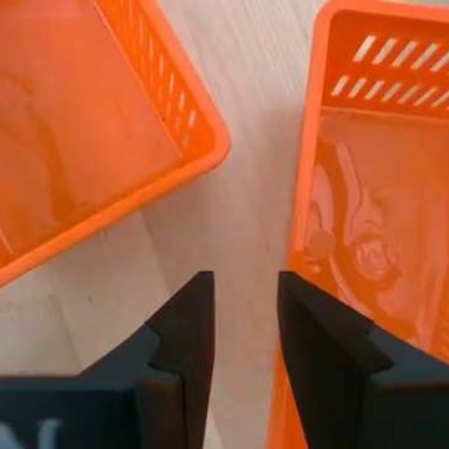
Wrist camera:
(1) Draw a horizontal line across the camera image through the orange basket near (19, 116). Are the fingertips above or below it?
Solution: In the camera image, the fingertips are below the orange basket near (19, 116).
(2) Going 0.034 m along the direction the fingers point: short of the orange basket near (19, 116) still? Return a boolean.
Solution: True
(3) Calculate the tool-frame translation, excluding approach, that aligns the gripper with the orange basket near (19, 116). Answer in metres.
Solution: You'd move 0.09 m left and 0.04 m up.
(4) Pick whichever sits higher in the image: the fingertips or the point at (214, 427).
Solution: The fingertips are higher in the image.
